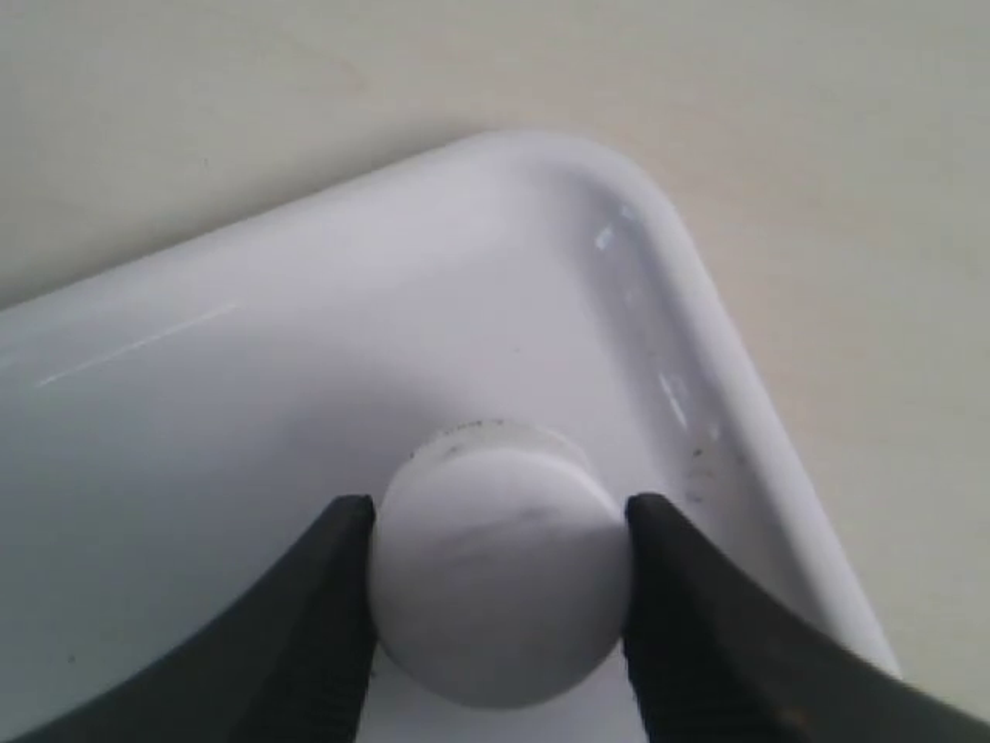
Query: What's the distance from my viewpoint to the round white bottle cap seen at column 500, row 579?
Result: Close to 9.5 cm.
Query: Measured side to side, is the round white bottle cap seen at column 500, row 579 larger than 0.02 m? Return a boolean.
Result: True
